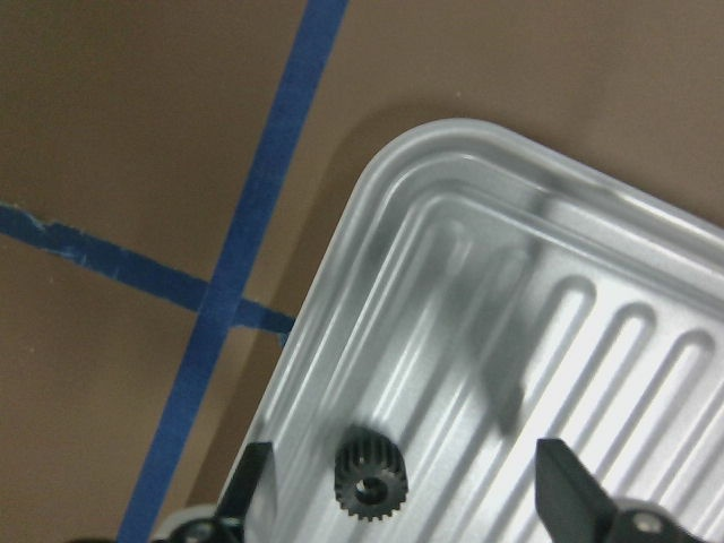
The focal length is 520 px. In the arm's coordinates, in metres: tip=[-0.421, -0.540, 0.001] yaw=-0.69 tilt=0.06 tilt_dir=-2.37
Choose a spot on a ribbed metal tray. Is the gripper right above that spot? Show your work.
Ribbed metal tray: pixel (506, 299)
Going straight down, the gripper lands at: (404, 464)
Offset right in the picture ≈ 0.029 m
Offset up in the picture ≈ 0.051 m
Picture right, in the arm's axes = (cos(yaw), sin(yaw)) = (cos(-0.69), sin(-0.69)) = (0.771, -0.637)
Picture up, in the arm's axes = (-sin(yaw), cos(yaw)) = (0.637, 0.771)
Move = offset right × picture right + offset up × picture up = 0.029 × (0.771, -0.637) + 0.051 × (0.637, 0.771) = (0.055, 0.021) m
New position = tip + move = (-0.421, -0.540) + (0.055, 0.021) = (-0.366, -0.519) m
Distance to move = √(0.055² + 0.021²) = 0.059 m
Lined up (within 0.02 m)? 0.059 ≥ 0.02, so no
